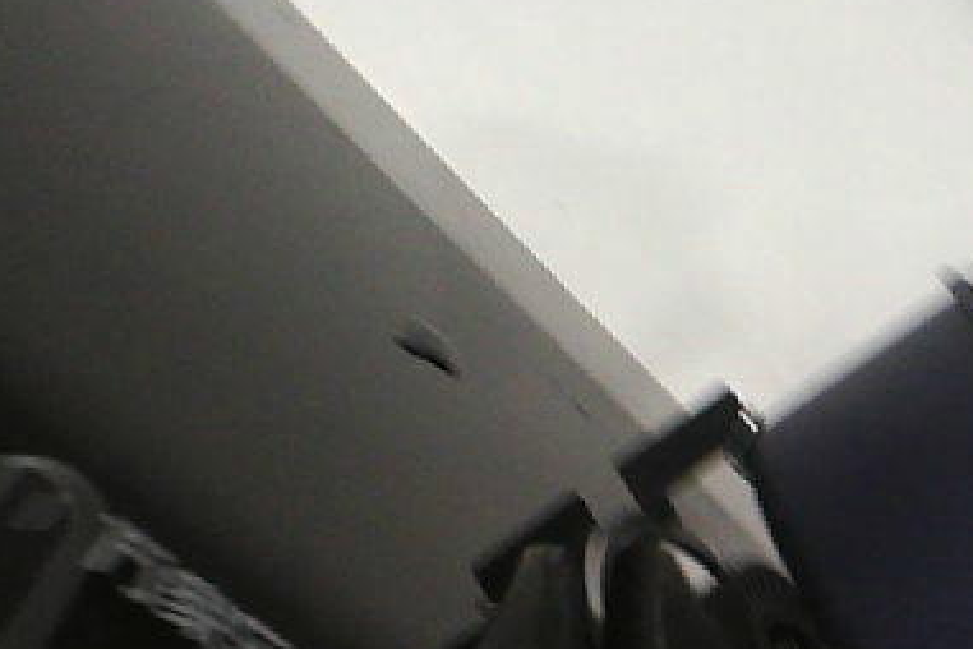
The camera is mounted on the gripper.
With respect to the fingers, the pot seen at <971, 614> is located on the right.
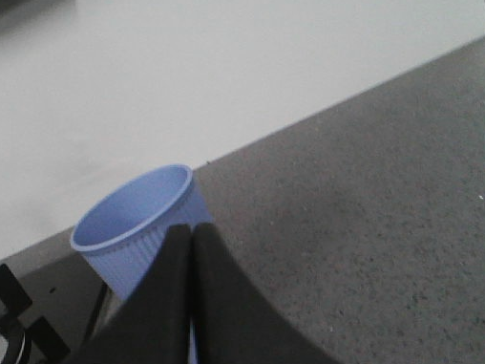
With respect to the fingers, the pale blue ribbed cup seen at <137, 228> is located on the left.
